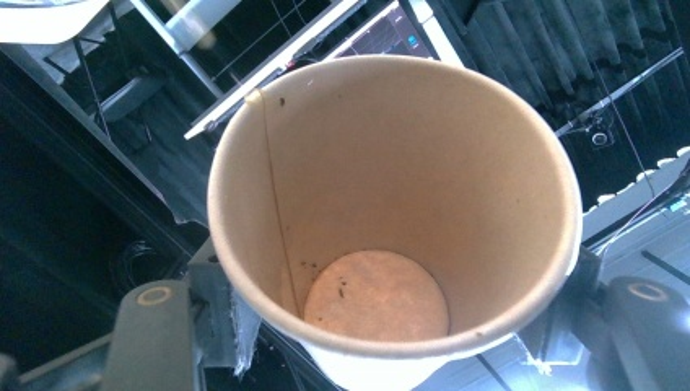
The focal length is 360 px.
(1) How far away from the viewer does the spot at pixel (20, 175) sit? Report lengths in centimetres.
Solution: 99.1 centimetres
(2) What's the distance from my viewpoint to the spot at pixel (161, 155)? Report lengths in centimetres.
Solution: 216.0 centimetres
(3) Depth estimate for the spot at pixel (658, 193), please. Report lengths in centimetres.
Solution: 246.0 centimetres
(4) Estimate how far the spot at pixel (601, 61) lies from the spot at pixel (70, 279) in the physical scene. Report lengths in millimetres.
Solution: 2839 millimetres
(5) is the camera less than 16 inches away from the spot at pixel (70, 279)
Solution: no
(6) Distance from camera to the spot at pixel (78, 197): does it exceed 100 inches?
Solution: no
